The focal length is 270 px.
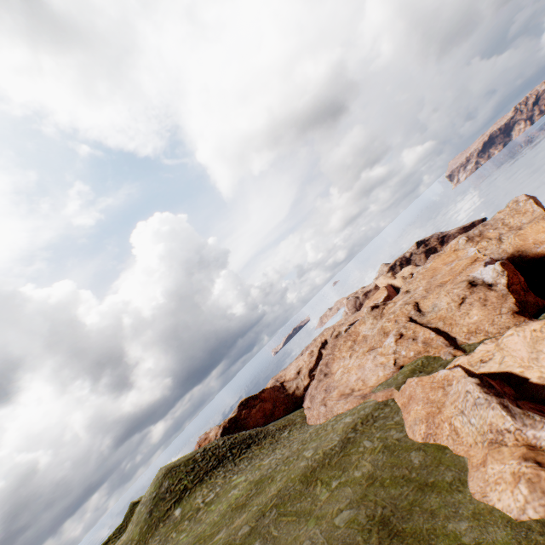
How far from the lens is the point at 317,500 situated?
17.7 meters

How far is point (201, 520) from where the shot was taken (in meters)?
26.5

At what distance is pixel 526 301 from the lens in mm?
28734

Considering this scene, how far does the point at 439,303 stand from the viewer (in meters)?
37.6

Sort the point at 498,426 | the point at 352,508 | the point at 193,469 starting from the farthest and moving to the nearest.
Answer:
the point at 193,469 > the point at 352,508 > the point at 498,426

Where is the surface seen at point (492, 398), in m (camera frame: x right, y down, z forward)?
(11.45, 6.58, 14.18)

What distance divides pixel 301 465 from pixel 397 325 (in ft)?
80.9

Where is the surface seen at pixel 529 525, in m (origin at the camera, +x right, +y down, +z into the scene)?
(8.90, 8.78, 9.45)

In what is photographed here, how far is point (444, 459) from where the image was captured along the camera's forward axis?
1495 centimetres

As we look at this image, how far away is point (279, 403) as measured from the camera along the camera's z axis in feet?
192

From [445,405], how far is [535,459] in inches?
288

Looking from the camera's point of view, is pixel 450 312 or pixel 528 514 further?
pixel 450 312

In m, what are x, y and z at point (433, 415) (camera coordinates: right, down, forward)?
(10.61, 9.49, 18.02)

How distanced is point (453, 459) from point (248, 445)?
102 feet

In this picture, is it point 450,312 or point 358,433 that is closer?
point 358,433

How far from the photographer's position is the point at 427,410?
62.7 feet

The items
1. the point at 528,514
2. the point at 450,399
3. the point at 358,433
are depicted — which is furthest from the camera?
the point at 358,433

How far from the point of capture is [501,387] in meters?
17.6

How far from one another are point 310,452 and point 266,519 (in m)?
7.73

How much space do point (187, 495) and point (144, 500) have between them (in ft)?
35.2

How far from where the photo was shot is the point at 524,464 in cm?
1095

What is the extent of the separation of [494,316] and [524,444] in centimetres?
2116

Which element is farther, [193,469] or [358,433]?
[193,469]
